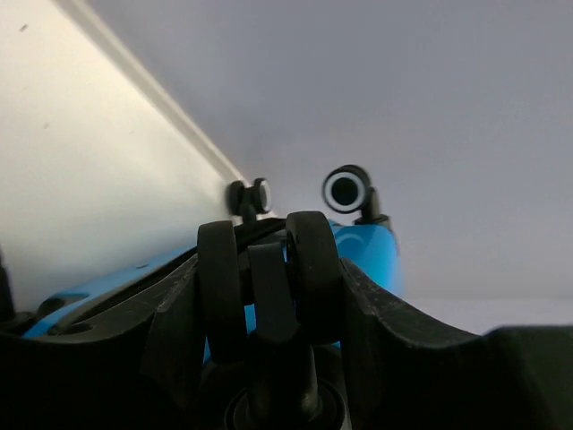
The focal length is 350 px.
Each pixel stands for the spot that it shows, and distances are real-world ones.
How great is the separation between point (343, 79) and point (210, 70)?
158 millimetres

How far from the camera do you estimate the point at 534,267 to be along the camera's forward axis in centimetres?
73.6

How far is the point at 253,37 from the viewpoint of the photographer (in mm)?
370

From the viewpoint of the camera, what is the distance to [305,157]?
536mm

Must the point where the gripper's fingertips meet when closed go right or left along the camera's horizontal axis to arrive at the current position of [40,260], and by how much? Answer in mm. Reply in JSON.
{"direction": "left", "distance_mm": 185}

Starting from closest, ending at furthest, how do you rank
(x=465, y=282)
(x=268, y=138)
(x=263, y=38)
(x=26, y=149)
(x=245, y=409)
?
1. (x=245, y=409)
2. (x=26, y=149)
3. (x=263, y=38)
4. (x=268, y=138)
5. (x=465, y=282)

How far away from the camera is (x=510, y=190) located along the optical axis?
53.6cm

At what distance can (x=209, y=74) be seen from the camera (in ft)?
1.40

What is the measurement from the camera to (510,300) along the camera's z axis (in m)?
0.90

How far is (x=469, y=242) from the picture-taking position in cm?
68.8

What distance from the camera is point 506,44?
1.104 ft

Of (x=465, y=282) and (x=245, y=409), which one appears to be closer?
(x=245, y=409)

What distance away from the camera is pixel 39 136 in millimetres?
272

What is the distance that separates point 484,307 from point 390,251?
2.451 ft

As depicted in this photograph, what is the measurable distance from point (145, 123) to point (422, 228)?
0.52 meters

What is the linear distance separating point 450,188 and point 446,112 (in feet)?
0.56

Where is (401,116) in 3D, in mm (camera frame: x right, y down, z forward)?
(140, -122, 439)

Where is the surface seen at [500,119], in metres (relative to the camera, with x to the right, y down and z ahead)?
(0.254, -0.113, 0.419)

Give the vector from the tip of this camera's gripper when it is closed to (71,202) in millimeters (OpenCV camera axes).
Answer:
(-178, -26, 140)

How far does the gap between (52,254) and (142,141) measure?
0.495 ft

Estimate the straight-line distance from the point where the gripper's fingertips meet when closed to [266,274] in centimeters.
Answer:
3.0

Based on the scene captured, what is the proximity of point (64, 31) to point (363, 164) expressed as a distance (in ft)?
1.30

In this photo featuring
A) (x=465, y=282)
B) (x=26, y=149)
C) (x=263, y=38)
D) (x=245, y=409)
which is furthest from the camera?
(x=465, y=282)

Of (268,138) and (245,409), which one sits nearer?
(245,409)

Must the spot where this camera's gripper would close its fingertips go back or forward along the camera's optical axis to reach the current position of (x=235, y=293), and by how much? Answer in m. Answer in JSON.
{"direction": "back", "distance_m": 0.037}

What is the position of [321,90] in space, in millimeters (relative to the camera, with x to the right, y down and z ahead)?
(38, -149, 420)

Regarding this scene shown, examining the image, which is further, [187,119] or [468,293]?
[468,293]
